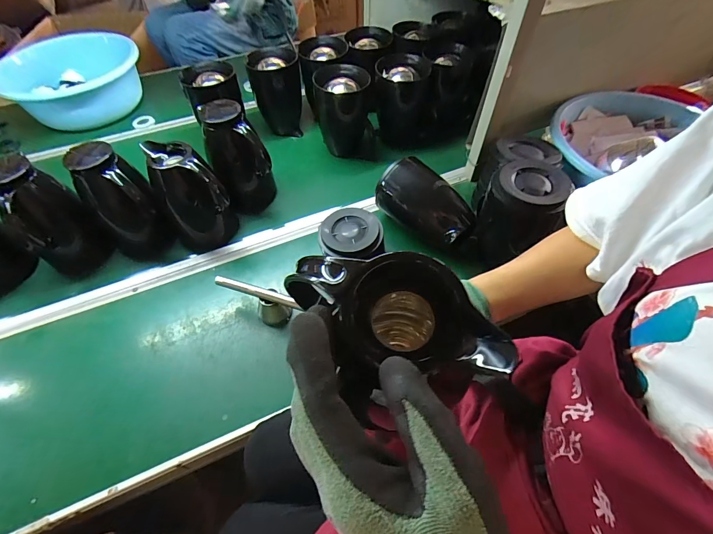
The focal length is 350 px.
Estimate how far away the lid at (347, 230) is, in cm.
66.6
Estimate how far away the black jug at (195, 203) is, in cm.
69.9
